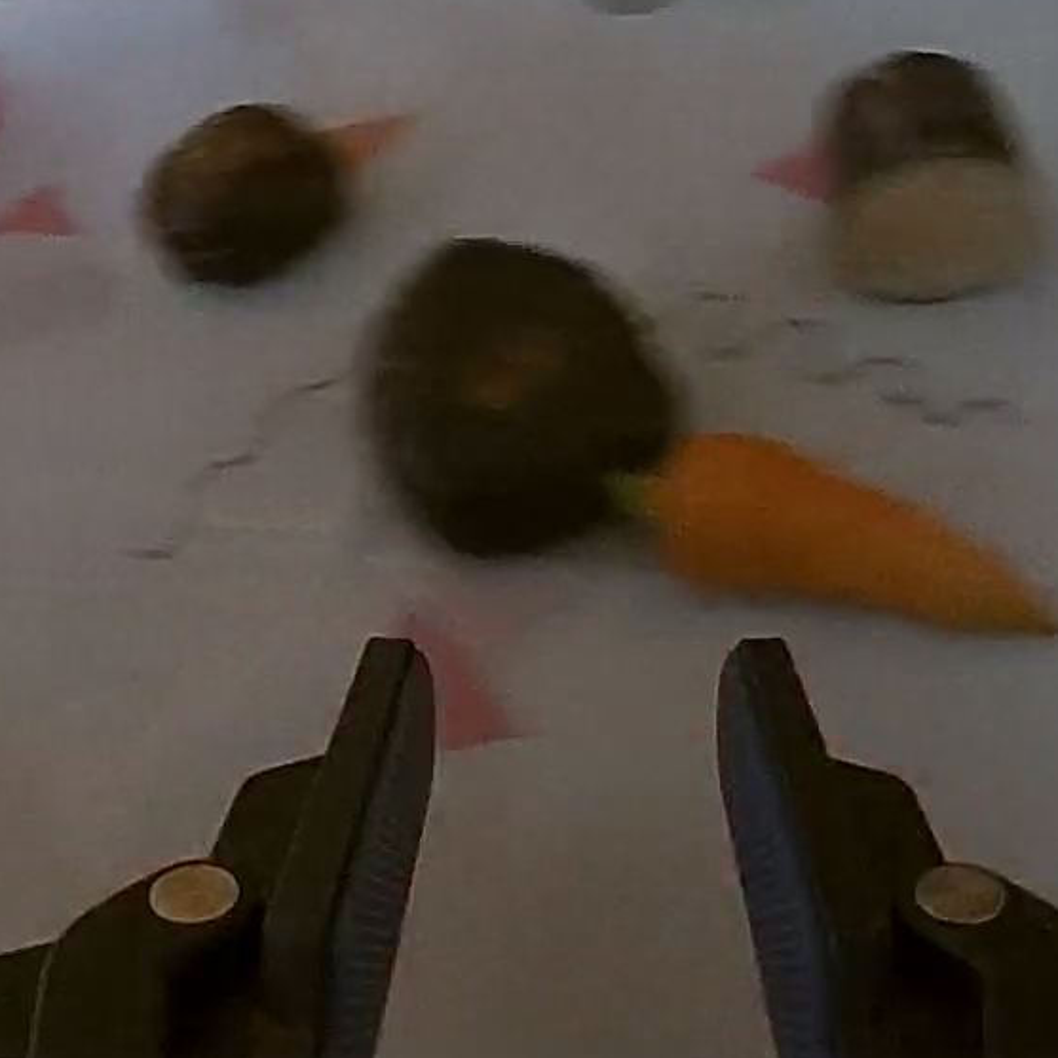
Suppose the image is mirrored so that its top and bottom trade places. Is the carrot then on the right or left side?
=> Right
In a left-to-right mirrored copy of this picture, which half holds the carrot: left or right?
=> Left
